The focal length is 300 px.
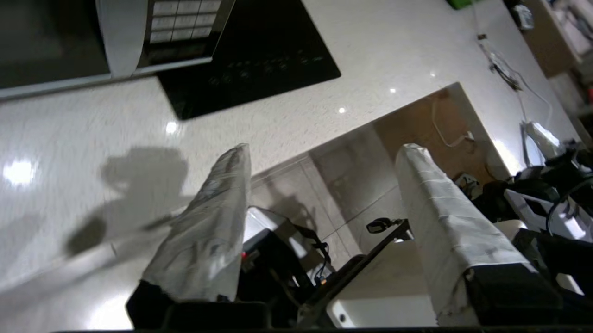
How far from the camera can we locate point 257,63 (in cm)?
47.0

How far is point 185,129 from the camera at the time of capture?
391 millimetres

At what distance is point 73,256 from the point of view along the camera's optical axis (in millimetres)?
301

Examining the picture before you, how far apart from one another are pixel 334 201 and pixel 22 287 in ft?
4.215

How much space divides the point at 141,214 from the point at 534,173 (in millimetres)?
666

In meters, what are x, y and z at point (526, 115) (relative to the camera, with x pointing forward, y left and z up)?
(0.897, -0.689, 0.163)

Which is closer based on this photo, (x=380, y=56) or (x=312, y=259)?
(x=380, y=56)

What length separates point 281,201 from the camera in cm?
134.1

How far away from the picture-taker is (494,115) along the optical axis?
802mm

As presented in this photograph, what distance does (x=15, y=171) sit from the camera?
0.980ft

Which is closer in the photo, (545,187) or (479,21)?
(545,187)

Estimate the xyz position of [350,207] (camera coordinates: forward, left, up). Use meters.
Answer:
(1.528, -0.272, -0.191)

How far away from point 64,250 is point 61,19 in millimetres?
216

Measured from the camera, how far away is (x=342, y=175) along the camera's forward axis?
1.547 meters

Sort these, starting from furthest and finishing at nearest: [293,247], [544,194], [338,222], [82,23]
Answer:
[338,222], [293,247], [544,194], [82,23]

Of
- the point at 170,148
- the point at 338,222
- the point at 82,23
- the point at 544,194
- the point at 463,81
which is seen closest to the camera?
the point at 82,23

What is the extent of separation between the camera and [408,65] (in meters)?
0.676

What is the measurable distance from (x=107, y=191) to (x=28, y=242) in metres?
0.080

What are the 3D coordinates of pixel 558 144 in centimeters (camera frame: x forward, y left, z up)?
(89.8, -78.5, 7.8)

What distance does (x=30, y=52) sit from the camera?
0.237 m

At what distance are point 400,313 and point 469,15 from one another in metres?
0.922

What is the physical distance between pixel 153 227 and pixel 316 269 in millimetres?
821

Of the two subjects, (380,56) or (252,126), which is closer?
(252,126)
